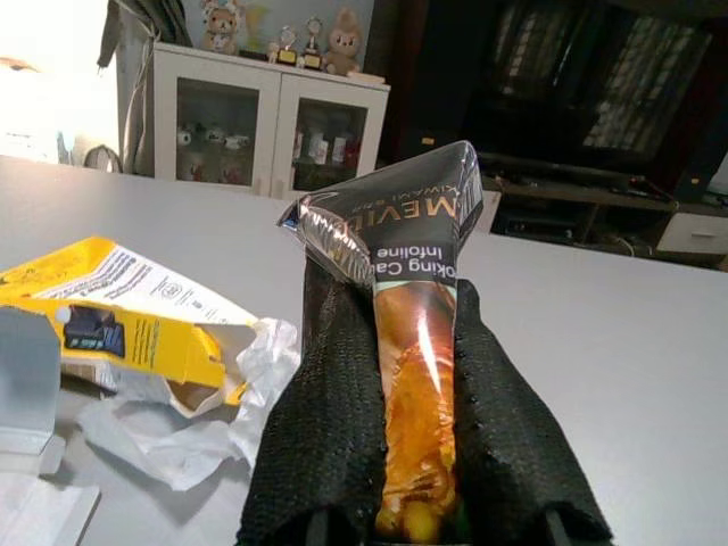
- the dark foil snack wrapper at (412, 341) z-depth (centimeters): 6.8
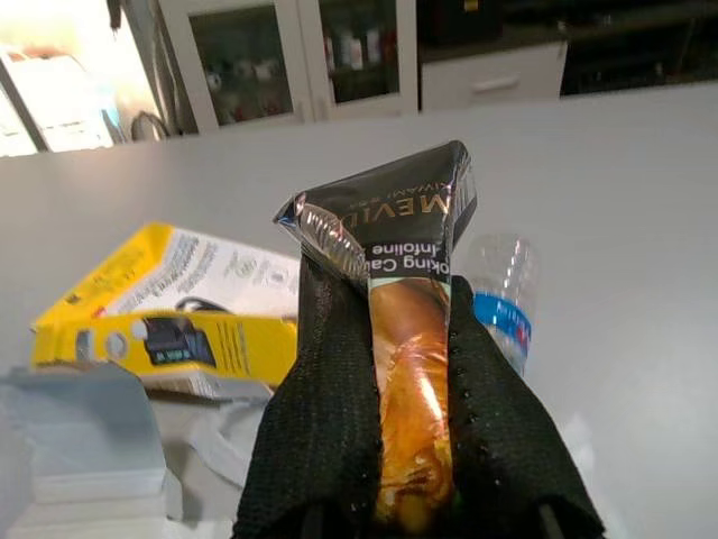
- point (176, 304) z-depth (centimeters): 27.5
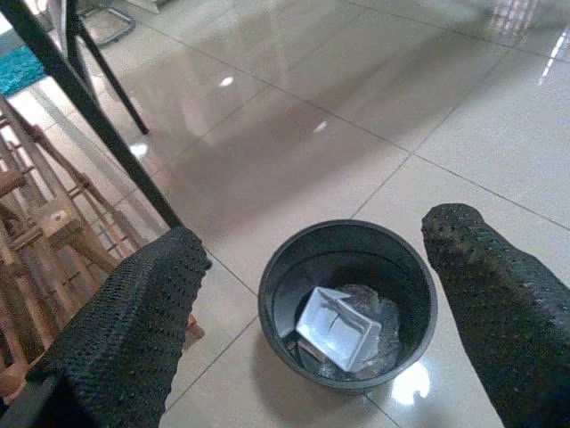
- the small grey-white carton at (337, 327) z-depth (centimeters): 66.2
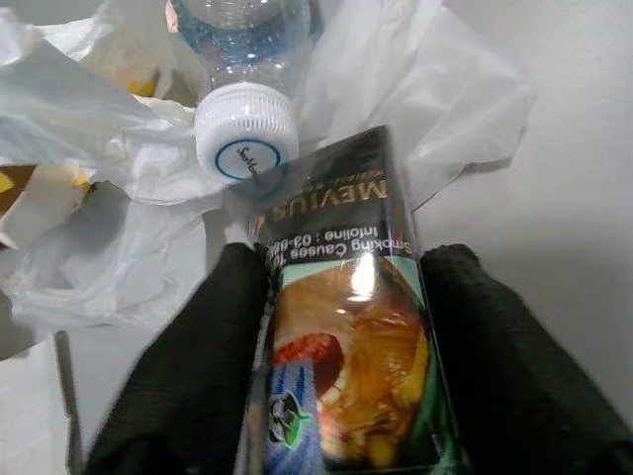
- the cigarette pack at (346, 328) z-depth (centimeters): 7.5
